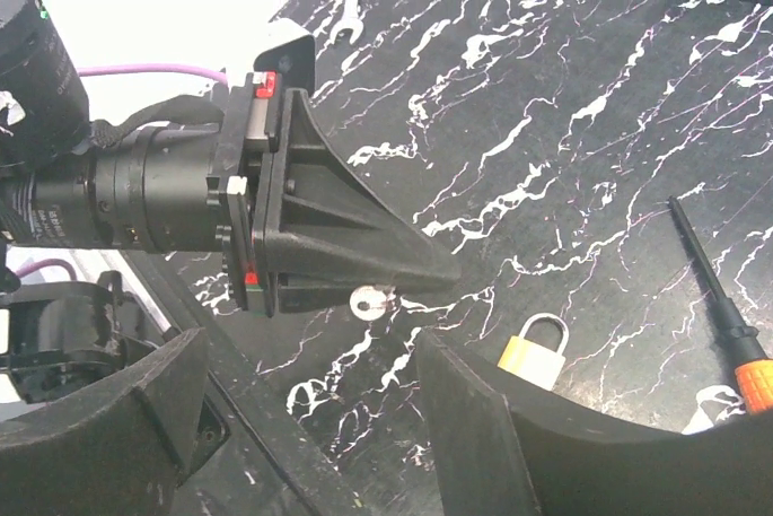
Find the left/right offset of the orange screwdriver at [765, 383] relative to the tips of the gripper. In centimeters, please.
right: 25.4
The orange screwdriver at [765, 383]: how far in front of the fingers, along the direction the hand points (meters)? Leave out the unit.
0.040
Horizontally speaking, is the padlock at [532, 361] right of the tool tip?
Yes.
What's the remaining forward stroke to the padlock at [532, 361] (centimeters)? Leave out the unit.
7.9
